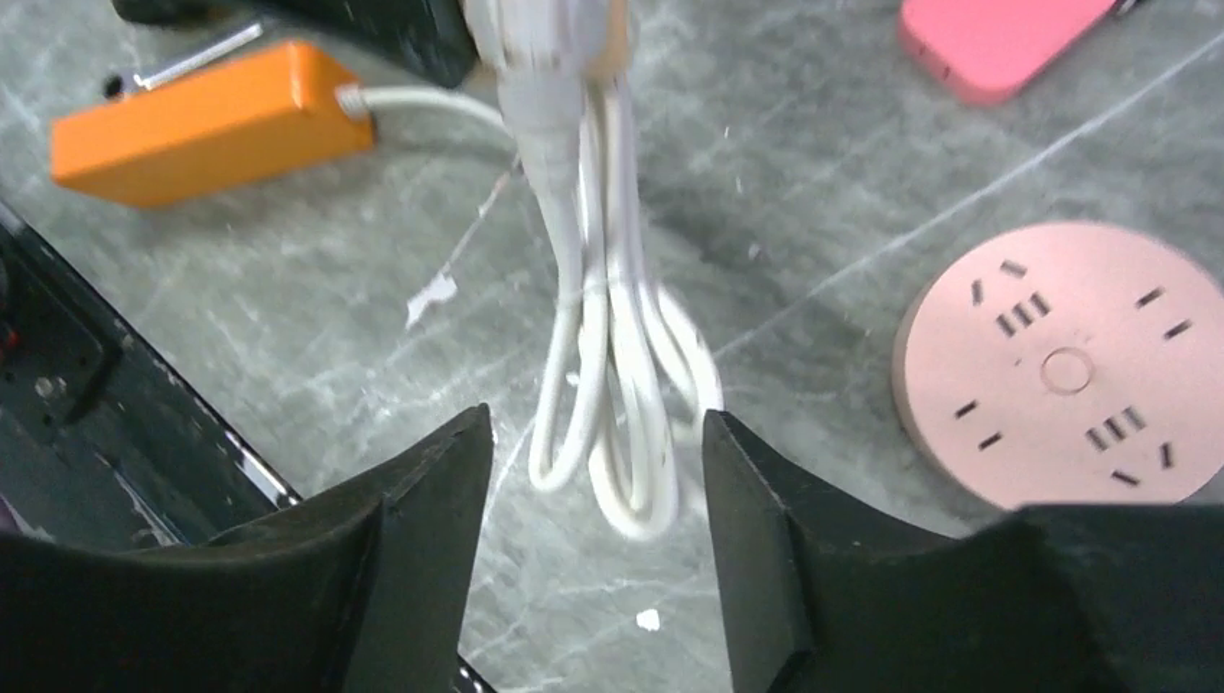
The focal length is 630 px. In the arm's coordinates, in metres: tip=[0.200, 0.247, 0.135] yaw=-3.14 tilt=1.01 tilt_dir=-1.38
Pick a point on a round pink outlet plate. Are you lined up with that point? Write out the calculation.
Round pink outlet plate: pixel (1061, 368)
Spot straight below the gripper: (630, 420)
Error right in the picture ≈ 0.128 m
Error up in the picture ≈ 0.018 m
Picture right, in the arm's axes = (cos(yaw), sin(yaw)) = (cos(-3.14), sin(-3.14)) = (-1.000, -0.002)
Picture up, in the arm's axes = (-sin(yaw), cos(yaw)) = (0.002, -1.000)
Move = error right * picture right + error up * picture up = 0.128 * (-1.000, -0.002) + 0.018 * (0.002, -1.000) = (-0.128, -0.018) m
New position = tip + move = (0.200, 0.247) + (-0.128, -0.018) = (0.072, 0.229) m
Distance to move = sqrt((-0.128)^2 + (-0.018)^2) = 0.129 m
Lined up (within 0.02 m)? 0.129 >= 0.02, so no
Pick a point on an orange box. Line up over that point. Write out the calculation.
Orange box: pixel (202, 121)
Spot straight below the gripper: (630, 420)
Error right in the picture ≈ -0.216 m
Error up in the picture ≈ 0.133 m
Picture right, in the arm's axes = (cos(yaw), sin(yaw)) = (cos(-3.14), sin(-3.14)) = (-1.000, -0.002)
Picture up, in the arm's axes = (-sin(yaw), cos(yaw)) = (0.002, -1.000)
Move = error right * picture right + error up * picture up = -0.216 * (-1.000, -0.002) + 0.133 * (0.002, -1.000) = (0.216, -0.133) m
New position = tip + move = (0.200, 0.247) + (0.216, -0.133) = (0.416, 0.114) m
Distance to move = sqrt(0.216^2 + (-0.133)^2) = 0.254 m
Already lined up (within 0.02 m)? 0.254 >= 0.02, so no
